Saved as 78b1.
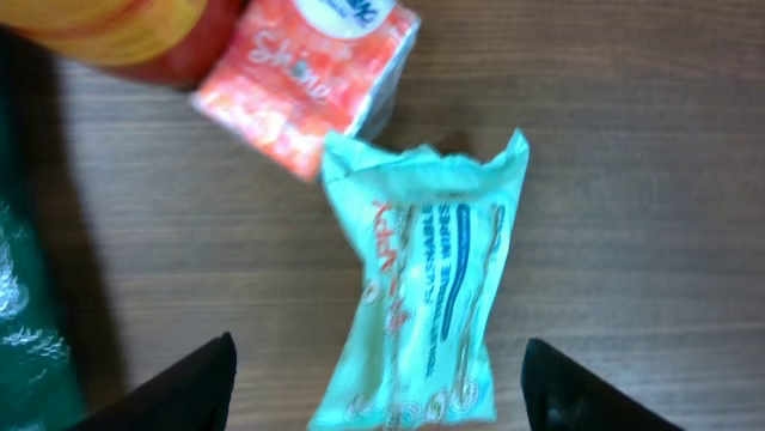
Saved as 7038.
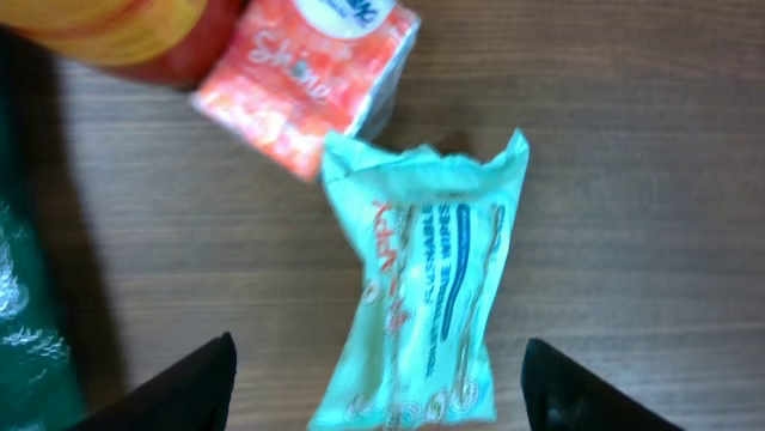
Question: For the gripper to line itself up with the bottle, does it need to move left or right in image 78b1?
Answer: left

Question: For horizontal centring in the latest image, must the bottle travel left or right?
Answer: right

